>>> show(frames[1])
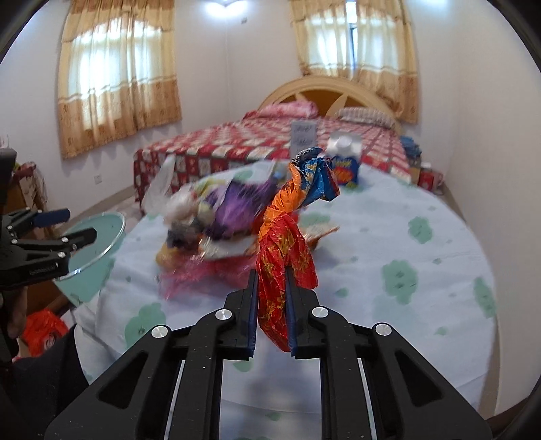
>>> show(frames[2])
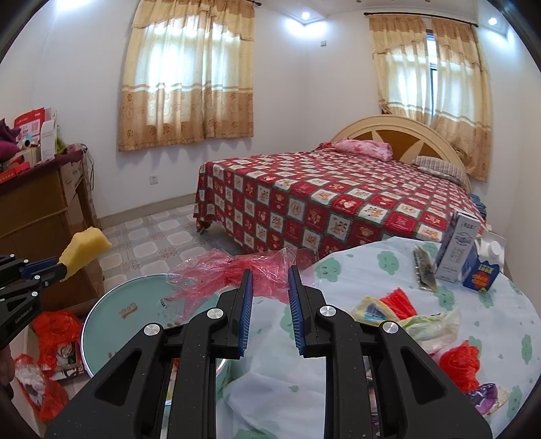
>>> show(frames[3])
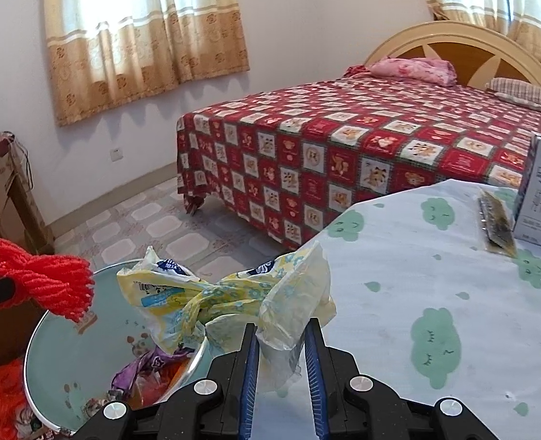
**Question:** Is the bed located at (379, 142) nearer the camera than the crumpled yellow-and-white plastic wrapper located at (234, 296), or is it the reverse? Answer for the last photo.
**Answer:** The nearer to the camera, of the bed located at (379, 142) and the crumpled yellow-and-white plastic wrapper located at (234, 296), is the crumpled yellow-and-white plastic wrapper.

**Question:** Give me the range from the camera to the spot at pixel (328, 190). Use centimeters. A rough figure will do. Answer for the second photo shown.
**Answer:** The picture puts the spot at pixel (328, 190) at a depth of 75 cm.

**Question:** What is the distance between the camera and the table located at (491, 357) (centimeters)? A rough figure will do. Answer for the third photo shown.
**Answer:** The distance from the camera to the table located at (491, 357) is 16 cm.

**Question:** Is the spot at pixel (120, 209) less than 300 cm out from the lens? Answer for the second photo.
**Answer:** Yes.

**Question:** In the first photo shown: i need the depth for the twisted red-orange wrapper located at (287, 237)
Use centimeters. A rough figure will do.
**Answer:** In camera coordinates, the twisted red-orange wrapper located at (287, 237) has a depth of 12 cm.

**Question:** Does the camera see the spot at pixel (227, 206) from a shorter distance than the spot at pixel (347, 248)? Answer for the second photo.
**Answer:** No.

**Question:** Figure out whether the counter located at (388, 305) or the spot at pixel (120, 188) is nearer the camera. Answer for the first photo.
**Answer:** In the comparison between the spot at pixel (120, 188) and the counter located at (388, 305), the closer to the camera is the counter located at (388, 305).

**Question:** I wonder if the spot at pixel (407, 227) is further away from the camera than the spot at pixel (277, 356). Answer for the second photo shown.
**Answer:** Yes.

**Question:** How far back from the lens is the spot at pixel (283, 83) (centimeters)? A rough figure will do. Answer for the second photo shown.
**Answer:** Looking through the camera, the spot at pixel (283, 83) is about 243 cm away.

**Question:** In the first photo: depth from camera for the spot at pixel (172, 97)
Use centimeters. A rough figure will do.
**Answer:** The z-distance from the camera to the spot at pixel (172, 97) is 204 cm.

